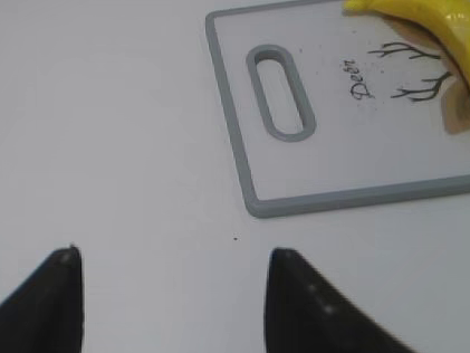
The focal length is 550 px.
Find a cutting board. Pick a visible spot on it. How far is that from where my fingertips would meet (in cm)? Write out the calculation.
Where the fingertips would meet: pixel (173, 293), depth ≈ 12.0 cm
Cutting board: pixel (351, 111), depth ≈ 43.4 cm
Ahead = object depth - fingertip depth = 43.4 - 12.0 = 31.4 cm
Right of the fingertips ≈ 14.6 cm
Down from the fingertips ≈ -5.9 cm
Straight-line distance = sqrt(ahead^2 + right^2 + down^2) = sqrt(31.4^2 + 14.6^2 + (-5.9)^2) = 35.1 cm
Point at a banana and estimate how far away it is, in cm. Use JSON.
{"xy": [457, 20], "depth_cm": 44.5}
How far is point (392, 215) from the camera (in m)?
0.38
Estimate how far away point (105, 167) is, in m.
0.43
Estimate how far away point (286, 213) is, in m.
0.39
